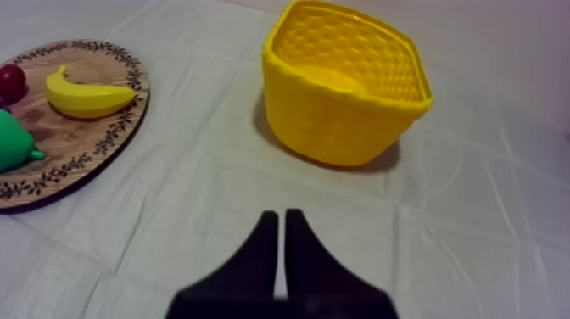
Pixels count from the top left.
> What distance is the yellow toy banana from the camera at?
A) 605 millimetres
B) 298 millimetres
B)
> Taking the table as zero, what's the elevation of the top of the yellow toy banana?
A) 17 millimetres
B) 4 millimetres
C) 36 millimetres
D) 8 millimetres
C)
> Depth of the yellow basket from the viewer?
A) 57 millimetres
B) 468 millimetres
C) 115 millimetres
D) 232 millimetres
B)
